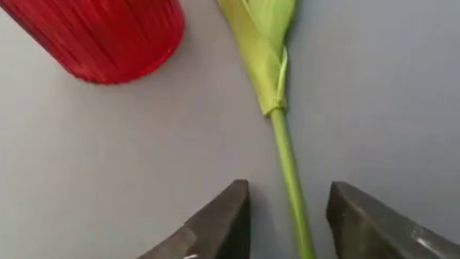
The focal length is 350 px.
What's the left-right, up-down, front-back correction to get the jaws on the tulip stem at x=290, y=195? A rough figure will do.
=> left by 0 cm / up by 1 cm / back by 1 cm
